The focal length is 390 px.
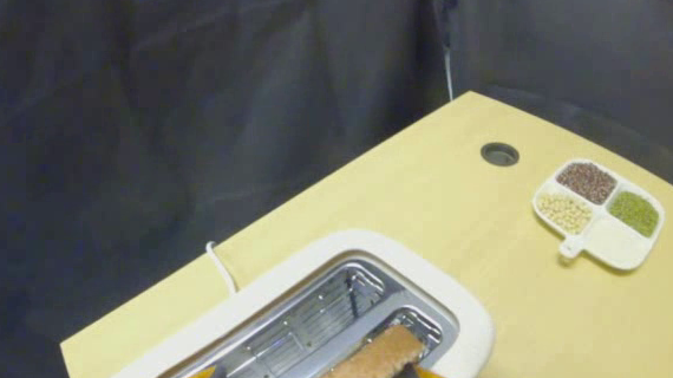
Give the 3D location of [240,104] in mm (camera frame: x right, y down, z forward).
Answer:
(-162, -169, 636)

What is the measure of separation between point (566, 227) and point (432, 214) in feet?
0.505

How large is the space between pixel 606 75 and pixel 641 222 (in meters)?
0.304

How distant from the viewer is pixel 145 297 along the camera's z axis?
1.272 ft

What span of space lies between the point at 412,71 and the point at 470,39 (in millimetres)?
141

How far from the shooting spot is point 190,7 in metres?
0.502

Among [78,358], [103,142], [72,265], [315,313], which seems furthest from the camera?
[72,265]

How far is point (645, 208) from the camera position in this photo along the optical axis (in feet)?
1.193

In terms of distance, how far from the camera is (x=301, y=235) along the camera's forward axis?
430mm

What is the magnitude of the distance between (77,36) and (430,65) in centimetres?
65.0

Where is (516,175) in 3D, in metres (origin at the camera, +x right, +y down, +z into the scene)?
(0.232, -0.025, 0.463)

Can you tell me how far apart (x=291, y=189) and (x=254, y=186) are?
0.258 feet

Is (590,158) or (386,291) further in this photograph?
(590,158)

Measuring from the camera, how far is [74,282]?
0.615 metres

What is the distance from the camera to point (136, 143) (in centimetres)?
57.1

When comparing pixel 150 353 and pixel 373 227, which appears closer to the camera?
pixel 150 353

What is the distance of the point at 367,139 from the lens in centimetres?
78.5

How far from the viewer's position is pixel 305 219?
452 mm

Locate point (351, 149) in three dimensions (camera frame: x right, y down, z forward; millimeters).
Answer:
(30, -93, 785)

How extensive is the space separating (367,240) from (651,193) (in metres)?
0.456

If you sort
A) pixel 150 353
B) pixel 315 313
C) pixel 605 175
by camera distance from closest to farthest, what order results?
pixel 150 353 < pixel 315 313 < pixel 605 175

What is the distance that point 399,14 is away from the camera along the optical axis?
0.647 m

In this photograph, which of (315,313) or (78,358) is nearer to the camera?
(315,313)
